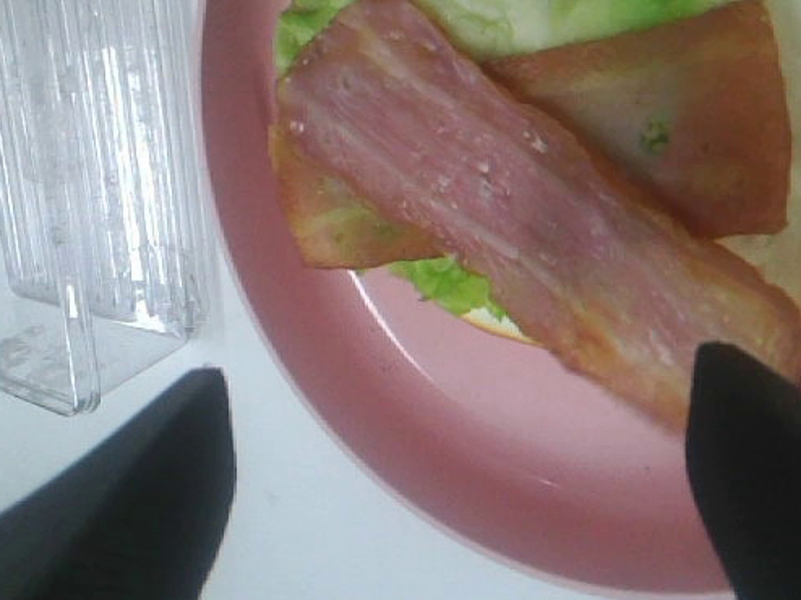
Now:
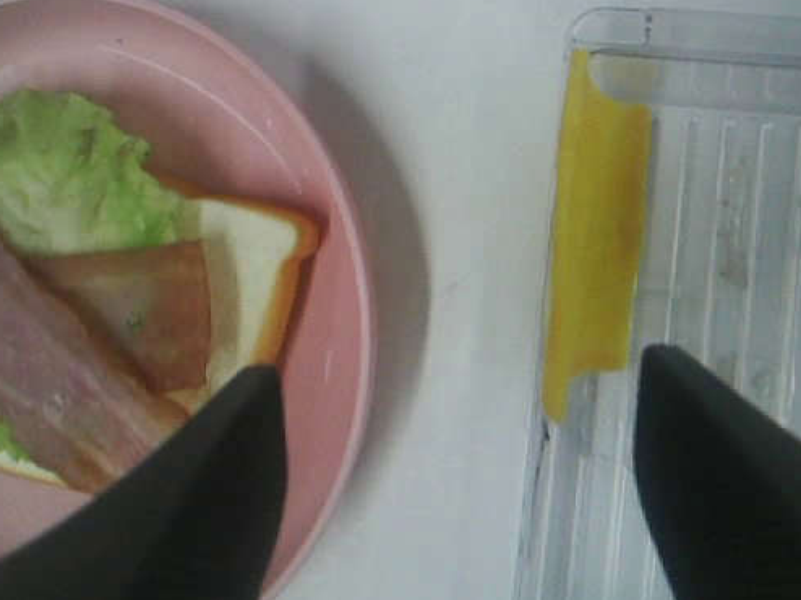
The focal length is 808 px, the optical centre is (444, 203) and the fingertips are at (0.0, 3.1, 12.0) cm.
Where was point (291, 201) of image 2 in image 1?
out of view
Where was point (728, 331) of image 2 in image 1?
out of view
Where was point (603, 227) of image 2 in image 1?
out of view
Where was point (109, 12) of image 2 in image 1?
out of view
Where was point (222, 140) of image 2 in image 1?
out of view
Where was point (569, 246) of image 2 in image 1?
out of view
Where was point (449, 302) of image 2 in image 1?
out of view
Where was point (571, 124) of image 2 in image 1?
out of view
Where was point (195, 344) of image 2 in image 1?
[765, 164]
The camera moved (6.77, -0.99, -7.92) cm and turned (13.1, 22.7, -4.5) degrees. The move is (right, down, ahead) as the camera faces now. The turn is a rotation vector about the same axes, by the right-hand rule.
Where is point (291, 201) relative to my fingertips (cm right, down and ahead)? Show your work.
Same point in image 1: out of view, so can't triangulate
Depth ≈ 26.0 cm
Right of the camera = (x - centre x) × depth / focal length = (291 - 444) × 26.0 / 808 = -4.9 cm
Down from the camera = (y - centre y) × depth / focal length = (201 - 203) × 26.0 / 808 = -0.1 cm
Offset = (right, down, depth) - fingertips = (-4.9, -0.1, 26.0) - (0.0, 3.1, 12.0) = (-4.9, -3.2, 14.0) cm
Is that point where the fingertips would close? no
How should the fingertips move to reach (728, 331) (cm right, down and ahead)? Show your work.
Same point in image 1: out of view, so can't triangulate
Depth ≈ 24.8 cm
Right of the camera = (x - centre x) × depth / focal length = (728 - 444) × 24.8 / 808 = 8.7 cm
Down from the camera = (y - centre y) × depth / focal length = (331 - 203) × 24.8 / 808 = 3.9 cm
Offset = (right, down, depth) - fingertips = (8.7, 3.9, 24.8) - (0.0, 3.1, 12.0) = (8.7, 0.8, 12.8) cm
Is that point where the fingertips would close? no
